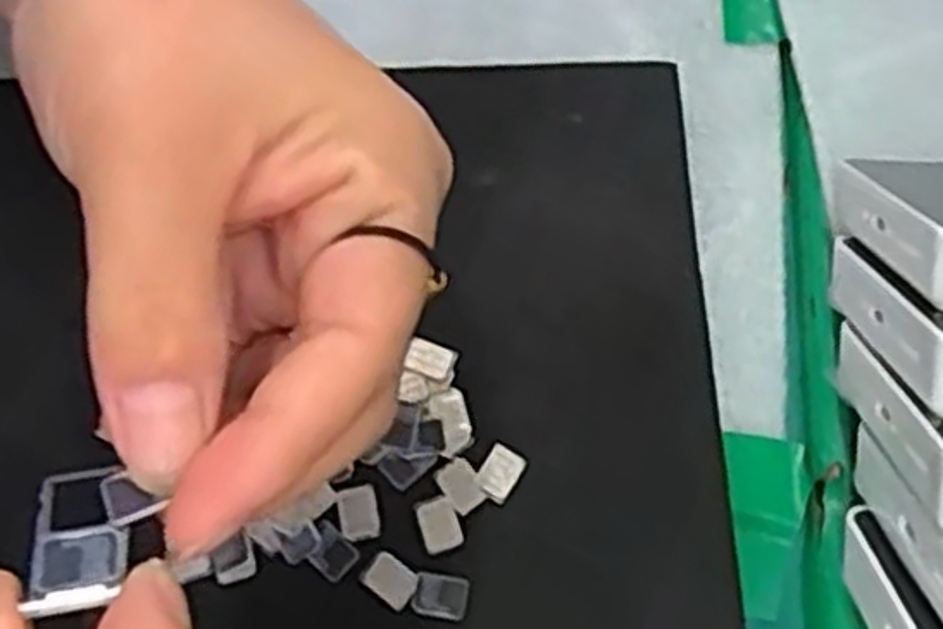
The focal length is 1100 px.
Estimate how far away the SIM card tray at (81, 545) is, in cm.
17.5
